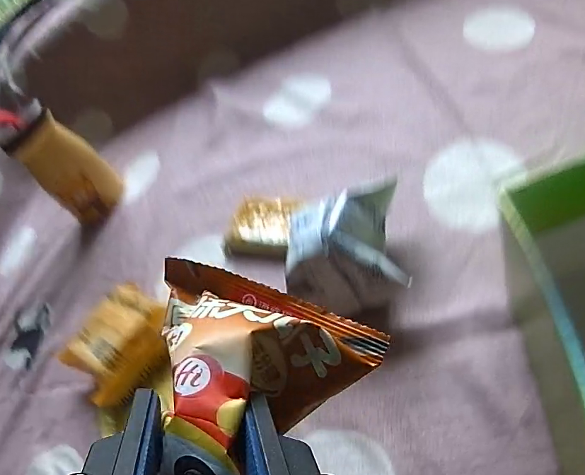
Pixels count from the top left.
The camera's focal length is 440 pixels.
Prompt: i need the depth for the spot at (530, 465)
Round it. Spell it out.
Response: Fourteen centimetres.

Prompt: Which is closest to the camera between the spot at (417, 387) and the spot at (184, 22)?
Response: The spot at (417, 387).

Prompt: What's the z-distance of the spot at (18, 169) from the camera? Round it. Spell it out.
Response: Fifty-seven centimetres.

